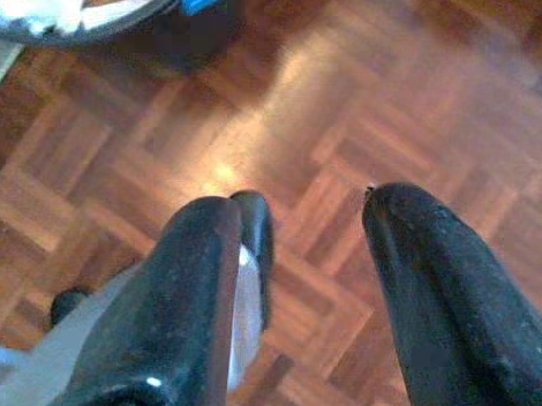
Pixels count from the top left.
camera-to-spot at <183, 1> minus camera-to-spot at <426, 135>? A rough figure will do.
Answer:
-25 cm
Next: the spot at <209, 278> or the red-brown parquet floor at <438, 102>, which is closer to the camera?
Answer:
the spot at <209, 278>
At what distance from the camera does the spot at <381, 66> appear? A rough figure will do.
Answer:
62 cm
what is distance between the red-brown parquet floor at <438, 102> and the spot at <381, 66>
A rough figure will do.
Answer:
9 cm
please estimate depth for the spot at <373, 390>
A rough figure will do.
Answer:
68 cm
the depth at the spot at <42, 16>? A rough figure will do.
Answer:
42 cm
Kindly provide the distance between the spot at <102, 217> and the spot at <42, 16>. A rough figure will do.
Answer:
33 cm
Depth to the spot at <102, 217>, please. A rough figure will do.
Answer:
69 cm
